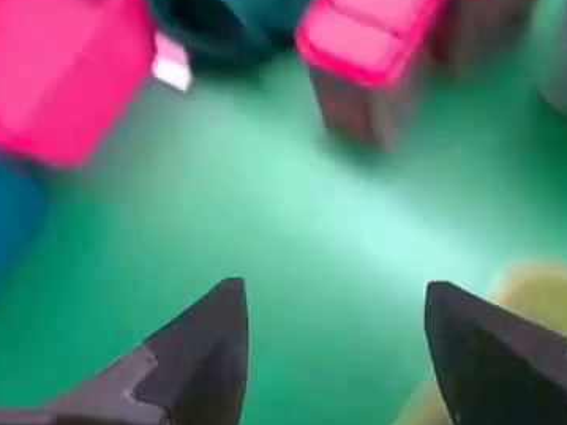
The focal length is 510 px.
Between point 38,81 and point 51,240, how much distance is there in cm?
11.7

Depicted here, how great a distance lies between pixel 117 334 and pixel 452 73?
249 mm

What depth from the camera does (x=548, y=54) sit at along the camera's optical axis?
264 mm

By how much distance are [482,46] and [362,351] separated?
0.591 feet

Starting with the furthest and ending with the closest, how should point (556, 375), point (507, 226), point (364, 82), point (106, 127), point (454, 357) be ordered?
point (106, 127), point (507, 226), point (364, 82), point (454, 357), point (556, 375)

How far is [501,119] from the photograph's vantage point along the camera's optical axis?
0.944 ft

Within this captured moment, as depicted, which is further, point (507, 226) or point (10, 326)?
point (10, 326)

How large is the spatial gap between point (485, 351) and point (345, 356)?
202mm

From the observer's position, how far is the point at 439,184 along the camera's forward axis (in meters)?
0.285

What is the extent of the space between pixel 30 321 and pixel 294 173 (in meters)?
0.185

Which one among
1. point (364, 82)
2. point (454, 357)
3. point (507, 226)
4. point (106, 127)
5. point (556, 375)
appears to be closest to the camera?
point (556, 375)

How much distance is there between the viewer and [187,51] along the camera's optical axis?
12.38 inches

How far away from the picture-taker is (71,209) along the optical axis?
1.080ft

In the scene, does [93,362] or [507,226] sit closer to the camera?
[507,226]

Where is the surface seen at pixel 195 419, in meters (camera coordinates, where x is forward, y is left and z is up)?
(0.069, 0.012, -0.028)

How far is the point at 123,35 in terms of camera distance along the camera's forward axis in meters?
0.298

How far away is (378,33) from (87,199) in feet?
0.684

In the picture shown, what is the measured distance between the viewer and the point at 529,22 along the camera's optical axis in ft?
0.964

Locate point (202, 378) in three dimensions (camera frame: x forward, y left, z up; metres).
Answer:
(0.072, 0.011, -0.023)

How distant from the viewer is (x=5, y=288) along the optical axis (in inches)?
12.79

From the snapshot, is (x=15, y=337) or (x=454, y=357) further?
(x=15, y=337)

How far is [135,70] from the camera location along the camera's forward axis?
32.6 cm

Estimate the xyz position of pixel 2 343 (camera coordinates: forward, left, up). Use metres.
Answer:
(0.315, 0.173, -0.080)
